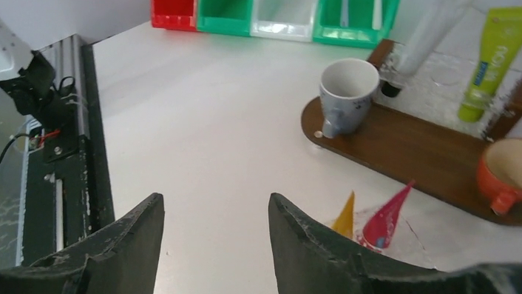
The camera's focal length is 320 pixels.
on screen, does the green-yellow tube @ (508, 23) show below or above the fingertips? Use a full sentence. The green-yellow tube @ (508, 23) appears above the fingertips in the picture.
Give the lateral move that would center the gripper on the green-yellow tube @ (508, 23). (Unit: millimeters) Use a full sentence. I need to move sideways to line up with the green-yellow tube @ (508, 23), and the move is 308 millimeters right.
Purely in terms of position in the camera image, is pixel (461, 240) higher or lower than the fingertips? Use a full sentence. In the camera image, pixel (461, 240) appears lower than the fingertips.
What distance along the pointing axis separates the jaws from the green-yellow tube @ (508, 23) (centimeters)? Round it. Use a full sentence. Only counting the approach direction, the green-yellow tube @ (508, 23) is forward of the fingertip plane by 24 centimeters.
